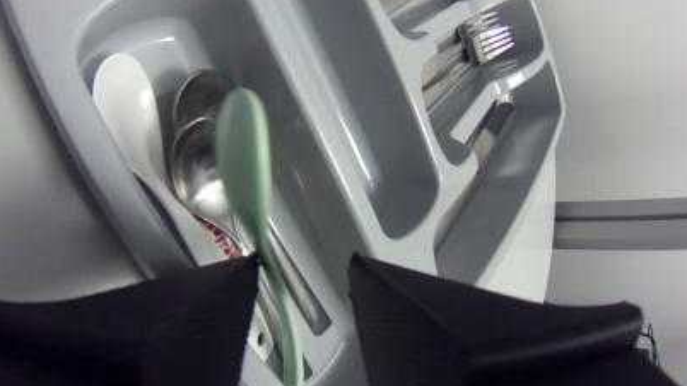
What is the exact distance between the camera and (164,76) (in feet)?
0.404

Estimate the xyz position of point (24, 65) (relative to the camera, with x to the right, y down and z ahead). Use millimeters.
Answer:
(-103, -40, 90)

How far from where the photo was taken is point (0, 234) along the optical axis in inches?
3.39

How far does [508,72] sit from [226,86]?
23.8 centimetres

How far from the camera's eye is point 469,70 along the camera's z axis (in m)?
0.287

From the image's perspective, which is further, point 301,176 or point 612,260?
point 612,260

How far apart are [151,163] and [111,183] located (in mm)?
31

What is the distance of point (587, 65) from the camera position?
537 millimetres

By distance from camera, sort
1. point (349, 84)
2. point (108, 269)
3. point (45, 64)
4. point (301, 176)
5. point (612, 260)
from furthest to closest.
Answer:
1. point (612, 260)
2. point (349, 84)
3. point (301, 176)
4. point (108, 269)
5. point (45, 64)

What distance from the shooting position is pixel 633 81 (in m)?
0.501

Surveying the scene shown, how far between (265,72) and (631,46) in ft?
2.057

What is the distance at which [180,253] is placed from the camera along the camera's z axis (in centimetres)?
10.3

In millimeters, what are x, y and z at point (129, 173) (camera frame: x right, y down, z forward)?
(-56, -4, 92)

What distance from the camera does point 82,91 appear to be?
8.0 centimetres

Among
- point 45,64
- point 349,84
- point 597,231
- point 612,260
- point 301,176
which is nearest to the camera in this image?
point 45,64

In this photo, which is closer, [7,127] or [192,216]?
[7,127]

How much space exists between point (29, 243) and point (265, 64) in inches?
3.89

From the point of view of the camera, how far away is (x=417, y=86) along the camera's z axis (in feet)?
0.528

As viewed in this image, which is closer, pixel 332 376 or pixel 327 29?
pixel 327 29

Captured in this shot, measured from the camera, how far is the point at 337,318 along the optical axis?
183 millimetres

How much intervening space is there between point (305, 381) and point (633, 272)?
95.4cm

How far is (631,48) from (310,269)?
0.620m

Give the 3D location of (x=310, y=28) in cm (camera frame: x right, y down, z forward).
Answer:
(-1.4, -7.1, 15.6)
